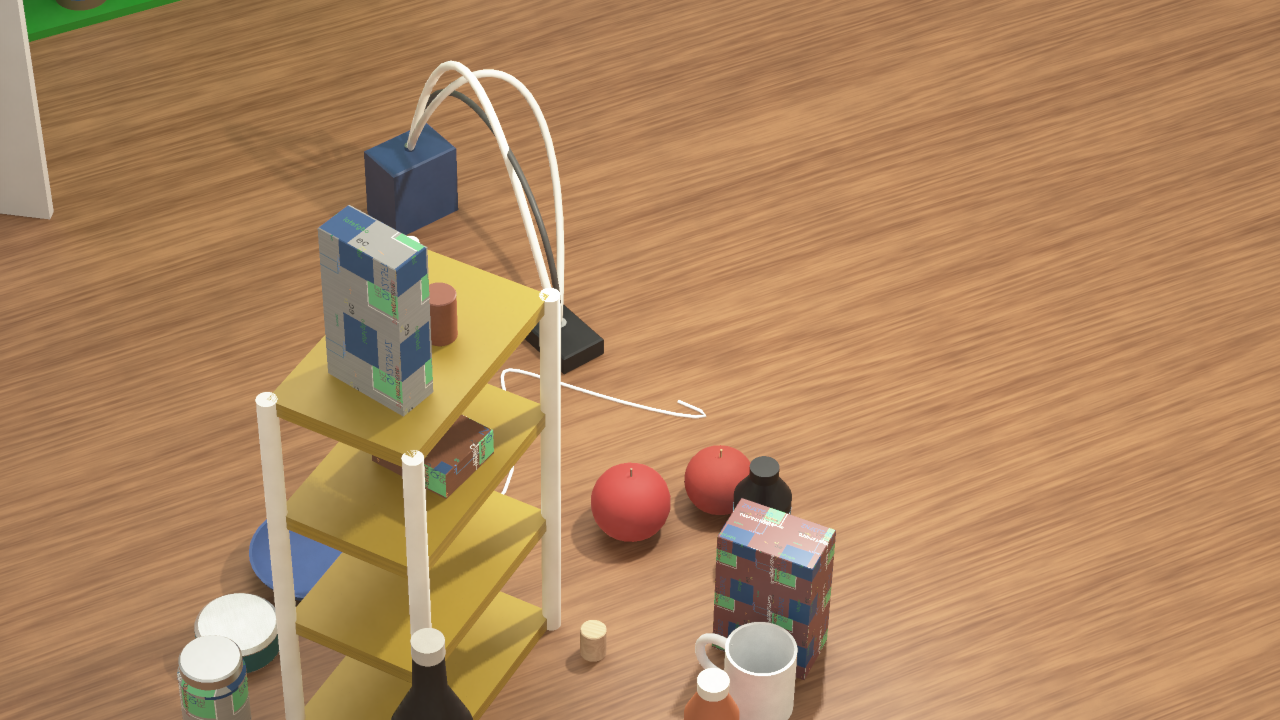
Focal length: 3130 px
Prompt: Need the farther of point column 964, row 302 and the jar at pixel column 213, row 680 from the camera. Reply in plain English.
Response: Point column 964, row 302 is the farther one.

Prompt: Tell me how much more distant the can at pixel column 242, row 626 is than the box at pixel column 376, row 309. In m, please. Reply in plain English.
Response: Close to 0.43m.

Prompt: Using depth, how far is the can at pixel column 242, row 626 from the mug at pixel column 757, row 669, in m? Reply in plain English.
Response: Looks like 0.51m.

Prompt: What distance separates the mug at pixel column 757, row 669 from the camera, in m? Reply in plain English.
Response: Approximately 3.10m.

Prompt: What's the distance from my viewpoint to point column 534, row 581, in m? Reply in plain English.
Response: 3.20m, roughly.

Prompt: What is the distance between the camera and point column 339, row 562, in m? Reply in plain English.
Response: I'd estimate 3.00m.

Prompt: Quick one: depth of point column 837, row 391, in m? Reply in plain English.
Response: Somewhere near 3.42m.

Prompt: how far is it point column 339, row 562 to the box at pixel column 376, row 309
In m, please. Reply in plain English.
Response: Roughly 0.41m in a straight line.

